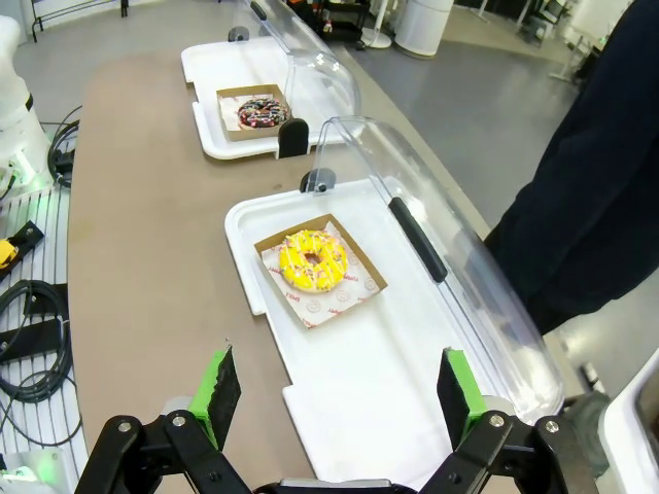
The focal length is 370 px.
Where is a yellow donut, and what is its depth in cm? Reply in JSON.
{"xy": [310, 277], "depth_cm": 48.7}
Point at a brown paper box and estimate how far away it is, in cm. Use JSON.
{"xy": [316, 223], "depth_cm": 54.0}
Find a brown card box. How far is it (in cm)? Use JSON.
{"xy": [243, 134], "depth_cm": 62.8}
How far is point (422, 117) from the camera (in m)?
2.438
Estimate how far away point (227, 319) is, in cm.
46.7
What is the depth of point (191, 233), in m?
0.529
